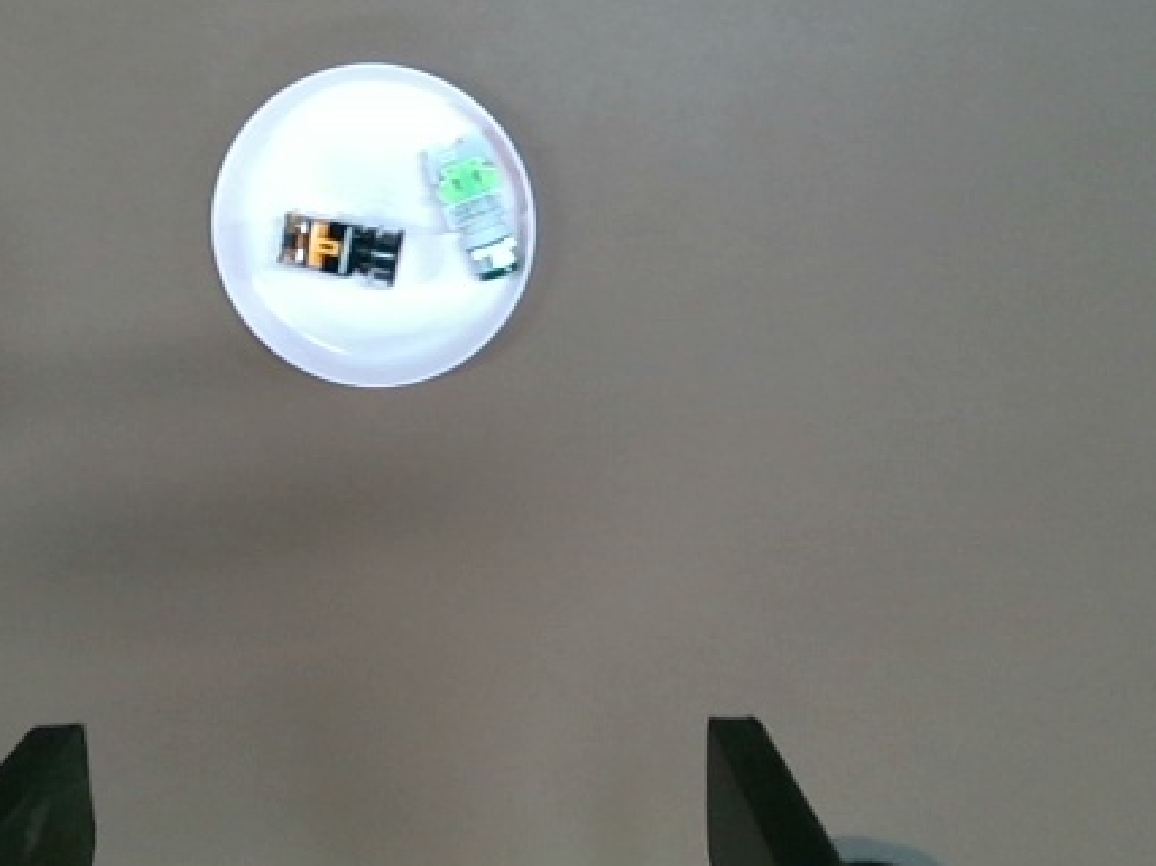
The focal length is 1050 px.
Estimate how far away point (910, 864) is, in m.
0.688
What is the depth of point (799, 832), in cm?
11.6
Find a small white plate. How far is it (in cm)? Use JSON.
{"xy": [337, 144], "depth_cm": 60.1}
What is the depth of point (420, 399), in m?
0.636
